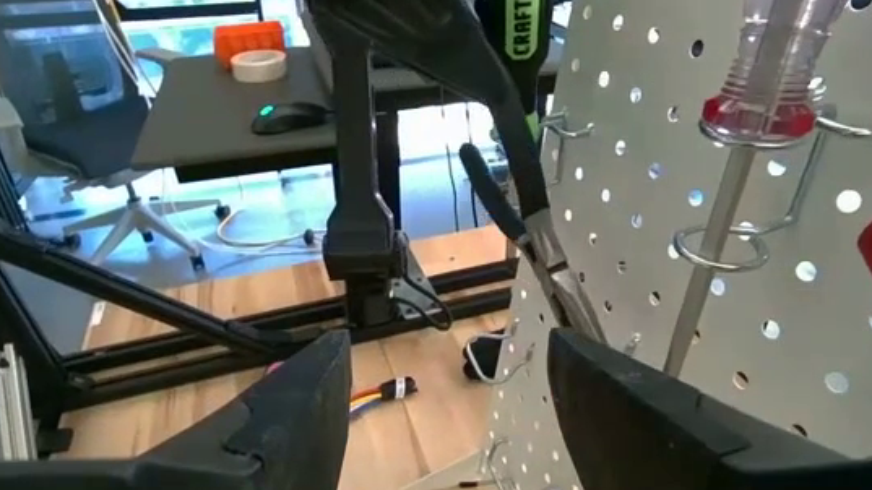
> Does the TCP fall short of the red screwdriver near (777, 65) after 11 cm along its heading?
No
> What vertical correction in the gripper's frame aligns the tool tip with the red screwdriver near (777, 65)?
Up by 5.6 cm
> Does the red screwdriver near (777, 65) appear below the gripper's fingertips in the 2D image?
No
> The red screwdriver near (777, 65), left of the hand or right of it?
Right
